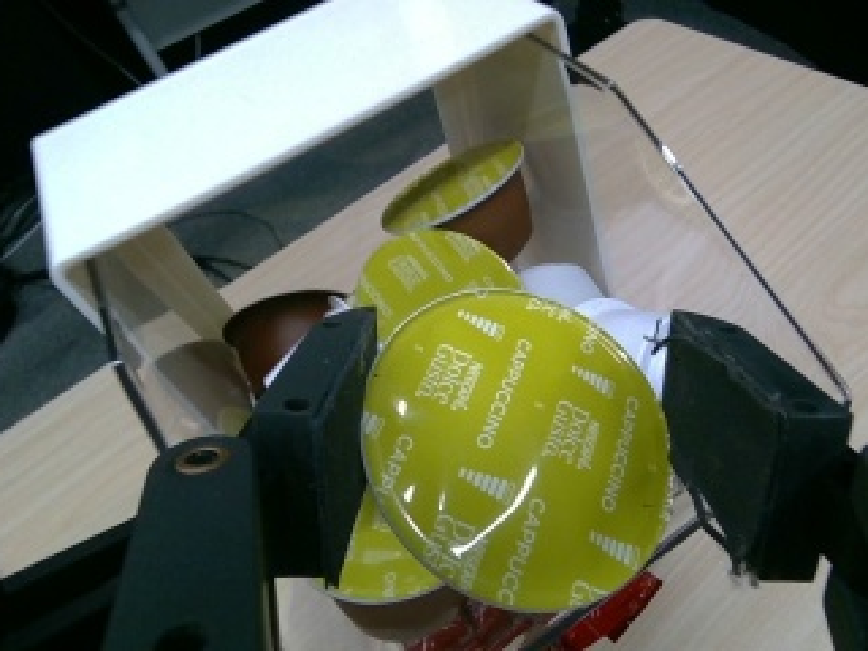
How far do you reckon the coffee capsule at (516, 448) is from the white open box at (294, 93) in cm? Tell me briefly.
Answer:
Looks like 11.4 centimeters.
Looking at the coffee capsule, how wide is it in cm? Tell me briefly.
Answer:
I'd estimate 4.8 centimeters.
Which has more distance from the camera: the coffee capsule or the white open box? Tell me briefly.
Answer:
The white open box is deeper.
